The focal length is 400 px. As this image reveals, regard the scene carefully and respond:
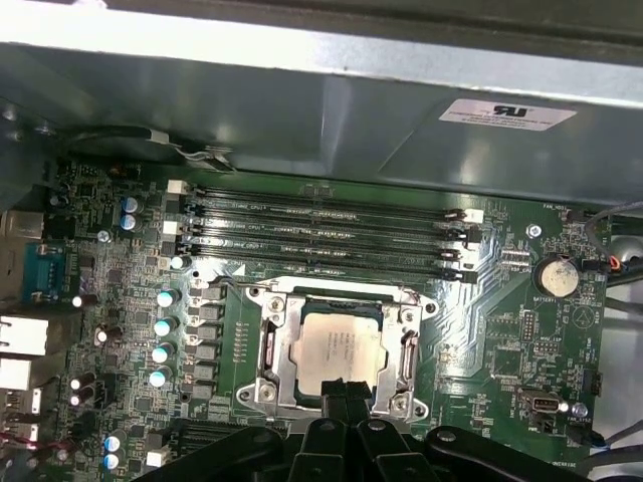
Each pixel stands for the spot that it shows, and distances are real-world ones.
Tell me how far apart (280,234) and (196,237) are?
44mm

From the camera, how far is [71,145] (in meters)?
0.166

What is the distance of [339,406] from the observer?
134 millimetres

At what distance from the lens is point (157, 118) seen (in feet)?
0.491

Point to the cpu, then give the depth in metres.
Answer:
(337, 346), 0.206 metres

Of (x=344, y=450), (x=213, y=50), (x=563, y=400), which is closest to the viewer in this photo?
(x=213, y=50)

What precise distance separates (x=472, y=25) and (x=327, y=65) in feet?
0.081

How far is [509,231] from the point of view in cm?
21.6

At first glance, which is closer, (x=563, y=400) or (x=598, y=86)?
(x=598, y=86)

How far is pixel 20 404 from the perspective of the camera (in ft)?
0.644

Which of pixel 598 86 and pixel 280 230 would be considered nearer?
pixel 598 86

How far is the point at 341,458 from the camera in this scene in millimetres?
92

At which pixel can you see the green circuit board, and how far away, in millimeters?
(501, 332), 216 millimeters

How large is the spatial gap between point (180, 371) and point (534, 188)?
0.206m

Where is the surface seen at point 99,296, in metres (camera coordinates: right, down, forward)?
(-0.119, 0.027, 0.213)

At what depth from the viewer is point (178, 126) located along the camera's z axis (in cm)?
15.8

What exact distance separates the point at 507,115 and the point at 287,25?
0.225ft

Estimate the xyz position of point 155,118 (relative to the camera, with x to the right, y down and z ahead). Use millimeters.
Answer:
(-63, -48, 150)

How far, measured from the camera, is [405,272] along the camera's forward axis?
0.214 m
